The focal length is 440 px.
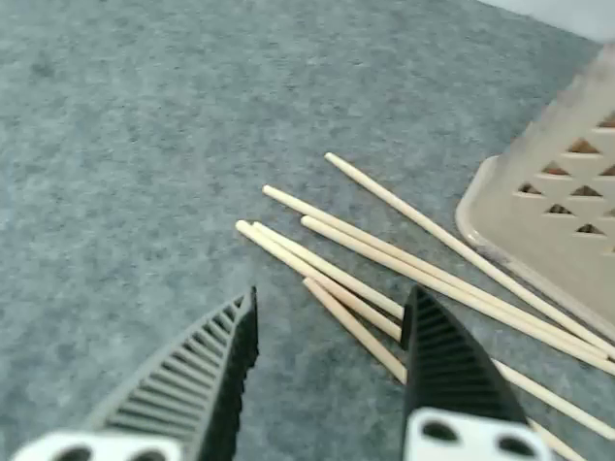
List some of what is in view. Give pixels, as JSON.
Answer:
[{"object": "basket wall", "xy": [556, 206]}]

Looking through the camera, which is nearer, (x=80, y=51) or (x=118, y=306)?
(x=118, y=306)

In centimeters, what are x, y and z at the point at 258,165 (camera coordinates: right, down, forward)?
(-2.6, -3.4, 23.2)

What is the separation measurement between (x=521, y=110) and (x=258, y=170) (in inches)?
7.10

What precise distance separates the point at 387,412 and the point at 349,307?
0.156 ft

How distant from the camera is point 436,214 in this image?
9.20 inches

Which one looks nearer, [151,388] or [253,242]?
[151,388]

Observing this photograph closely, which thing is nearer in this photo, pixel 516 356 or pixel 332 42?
pixel 516 356

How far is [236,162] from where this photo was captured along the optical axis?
0.231m

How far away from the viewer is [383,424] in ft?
0.611

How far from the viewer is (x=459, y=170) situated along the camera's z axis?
0.832 ft

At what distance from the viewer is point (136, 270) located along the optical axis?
0.199 meters

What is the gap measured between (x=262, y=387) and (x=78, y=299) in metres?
0.088

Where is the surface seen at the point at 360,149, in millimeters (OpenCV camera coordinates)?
(30, -46, 248)

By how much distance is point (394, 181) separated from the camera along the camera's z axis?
0.792 feet

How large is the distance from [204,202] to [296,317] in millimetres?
73

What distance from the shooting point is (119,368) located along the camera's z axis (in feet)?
0.592

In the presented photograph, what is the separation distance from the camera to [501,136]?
271 millimetres
